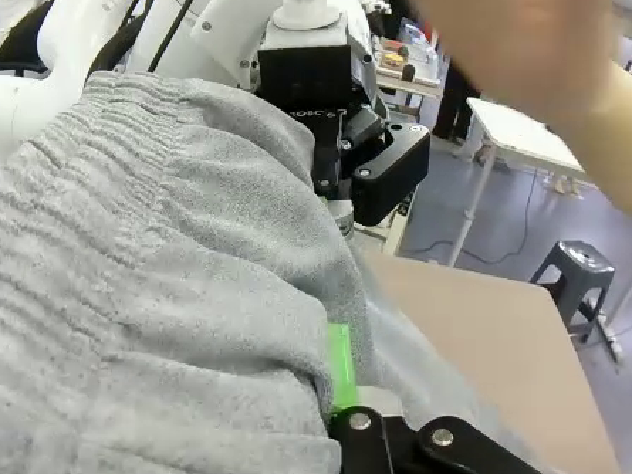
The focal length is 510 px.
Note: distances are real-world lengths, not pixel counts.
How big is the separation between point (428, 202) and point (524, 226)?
0.687 metres

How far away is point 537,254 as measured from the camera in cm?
292.3

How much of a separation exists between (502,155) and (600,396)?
3.820ft

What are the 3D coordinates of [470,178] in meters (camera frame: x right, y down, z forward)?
(1.175, -0.442, 3.777)

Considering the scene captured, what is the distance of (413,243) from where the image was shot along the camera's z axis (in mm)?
2737

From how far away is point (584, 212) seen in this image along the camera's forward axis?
3689 mm

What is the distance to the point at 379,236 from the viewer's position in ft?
6.771

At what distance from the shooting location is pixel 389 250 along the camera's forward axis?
6.670ft

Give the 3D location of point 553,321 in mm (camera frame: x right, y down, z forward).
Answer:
(399, 145, 801)

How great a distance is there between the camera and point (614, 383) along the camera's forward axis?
2004 mm

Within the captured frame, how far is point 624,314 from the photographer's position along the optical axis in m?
2.499

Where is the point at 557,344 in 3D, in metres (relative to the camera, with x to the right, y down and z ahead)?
(0.385, 0.174, 0.753)

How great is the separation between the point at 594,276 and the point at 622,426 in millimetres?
665

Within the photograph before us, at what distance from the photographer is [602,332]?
89.99 inches

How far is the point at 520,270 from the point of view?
2.733 meters
